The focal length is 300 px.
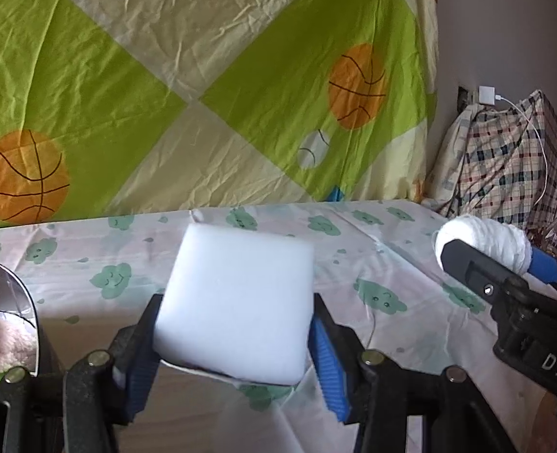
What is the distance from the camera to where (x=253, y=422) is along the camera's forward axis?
6.16 inches

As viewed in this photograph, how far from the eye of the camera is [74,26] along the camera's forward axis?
9.26 inches

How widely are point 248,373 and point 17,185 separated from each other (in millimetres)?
407

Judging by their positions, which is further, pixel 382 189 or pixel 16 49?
pixel 382 189

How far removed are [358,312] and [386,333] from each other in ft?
0.12

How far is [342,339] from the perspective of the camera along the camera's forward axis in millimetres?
90

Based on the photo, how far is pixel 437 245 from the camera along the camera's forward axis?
150mm

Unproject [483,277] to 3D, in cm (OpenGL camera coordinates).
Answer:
(9.7, -2.3, -11.3)

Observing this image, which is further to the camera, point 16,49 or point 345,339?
point 16,49

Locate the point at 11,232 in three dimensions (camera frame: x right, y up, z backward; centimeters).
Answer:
(-38.1, -0.9, -30.0)

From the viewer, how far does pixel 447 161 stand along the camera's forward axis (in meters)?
0.62

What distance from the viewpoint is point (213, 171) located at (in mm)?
443

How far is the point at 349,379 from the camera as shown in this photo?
0.239 feet

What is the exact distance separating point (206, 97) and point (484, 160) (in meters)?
0.66

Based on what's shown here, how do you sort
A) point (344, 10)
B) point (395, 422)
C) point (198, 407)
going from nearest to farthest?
point (395, 422) → point (198, 407) → point (344, 10)

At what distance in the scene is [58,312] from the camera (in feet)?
0.68

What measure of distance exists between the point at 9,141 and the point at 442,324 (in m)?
0.55

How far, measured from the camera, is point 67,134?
294 mm

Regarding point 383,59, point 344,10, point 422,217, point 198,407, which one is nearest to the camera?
point 198,407

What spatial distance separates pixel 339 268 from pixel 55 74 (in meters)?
0.42

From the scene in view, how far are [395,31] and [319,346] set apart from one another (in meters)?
0.59

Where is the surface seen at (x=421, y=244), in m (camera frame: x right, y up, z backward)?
(0.222, -0.028, -0.419)

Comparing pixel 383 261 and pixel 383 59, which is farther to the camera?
pixel 383 59
